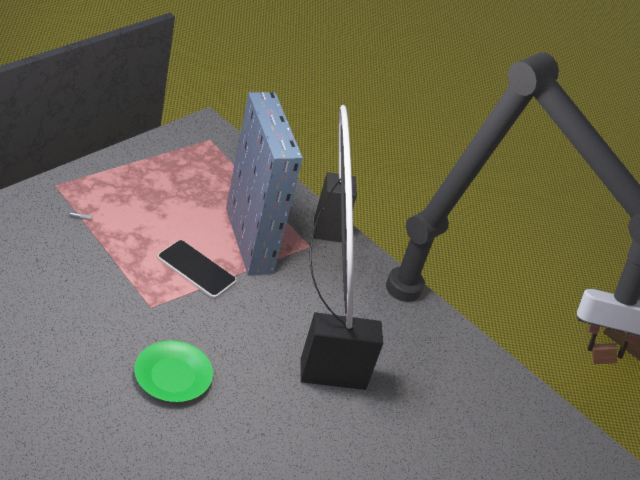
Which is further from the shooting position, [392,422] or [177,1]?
[177,1]

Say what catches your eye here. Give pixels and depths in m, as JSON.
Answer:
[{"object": "box", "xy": [263, 182], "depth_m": 2.062}, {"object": "phone", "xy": [197, 268], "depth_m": 2.173}]

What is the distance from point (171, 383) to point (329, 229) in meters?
0.54

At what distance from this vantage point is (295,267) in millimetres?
2248

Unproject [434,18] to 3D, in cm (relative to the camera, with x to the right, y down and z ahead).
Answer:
(50.7, -98.1, 475.0)

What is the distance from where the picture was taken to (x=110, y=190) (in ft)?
7.55

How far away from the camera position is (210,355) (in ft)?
6.65

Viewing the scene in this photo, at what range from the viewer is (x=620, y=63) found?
15.745ft

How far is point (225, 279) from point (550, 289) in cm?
172.7

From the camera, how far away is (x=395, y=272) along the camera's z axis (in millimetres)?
2248

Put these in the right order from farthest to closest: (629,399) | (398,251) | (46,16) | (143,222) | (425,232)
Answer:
1. (46,16)
2. (398,251)
3. (629,399)
4. (143,222)
5. (425,232)

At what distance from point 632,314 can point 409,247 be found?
48.8 centimetres

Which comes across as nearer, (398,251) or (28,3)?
(398,251)

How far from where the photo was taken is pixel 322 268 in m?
2.26

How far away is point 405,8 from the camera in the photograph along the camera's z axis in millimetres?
4761

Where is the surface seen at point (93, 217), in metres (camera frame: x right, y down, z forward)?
(-0.471, -0.047, 2.230)

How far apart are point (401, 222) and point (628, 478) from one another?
5.816 ft

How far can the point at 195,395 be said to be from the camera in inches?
76.03
